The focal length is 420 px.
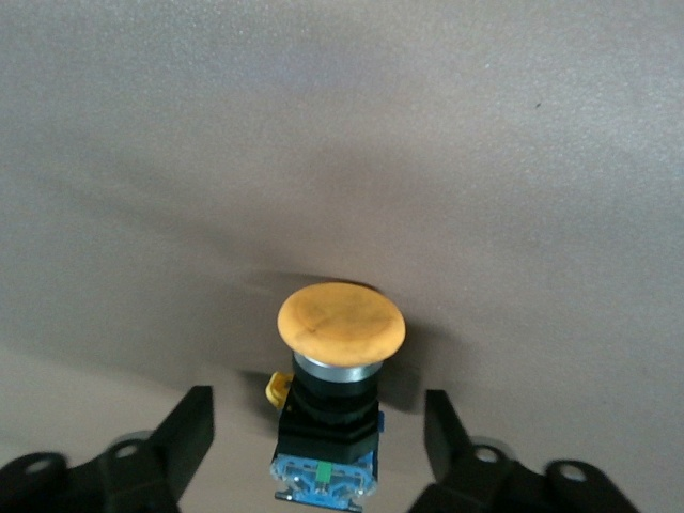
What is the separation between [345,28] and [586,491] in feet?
0.428

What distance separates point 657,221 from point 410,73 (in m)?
0.087

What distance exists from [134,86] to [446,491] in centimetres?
13.9

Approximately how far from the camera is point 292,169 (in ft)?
0.427

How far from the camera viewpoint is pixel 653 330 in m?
0.137

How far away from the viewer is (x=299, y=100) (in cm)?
12.2

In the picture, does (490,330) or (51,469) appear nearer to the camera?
(51,469)

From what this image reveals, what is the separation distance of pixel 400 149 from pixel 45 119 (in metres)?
0.114

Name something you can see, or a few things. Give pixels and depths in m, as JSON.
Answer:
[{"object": "button", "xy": [342, 323], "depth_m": 0.122}]

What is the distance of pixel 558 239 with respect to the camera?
129mm

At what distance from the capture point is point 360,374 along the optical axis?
0.123 metres

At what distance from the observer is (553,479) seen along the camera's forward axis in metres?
0.098

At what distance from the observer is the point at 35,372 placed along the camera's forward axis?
0.574 feet

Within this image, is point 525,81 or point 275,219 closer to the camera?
point 525,81

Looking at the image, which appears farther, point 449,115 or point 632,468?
point 632,468

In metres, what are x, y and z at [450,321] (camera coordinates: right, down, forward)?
(0.037, 0.021, 0.144)

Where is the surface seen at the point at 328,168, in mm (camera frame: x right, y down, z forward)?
(-5, -29, 129)

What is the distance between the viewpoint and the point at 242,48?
0.388ft
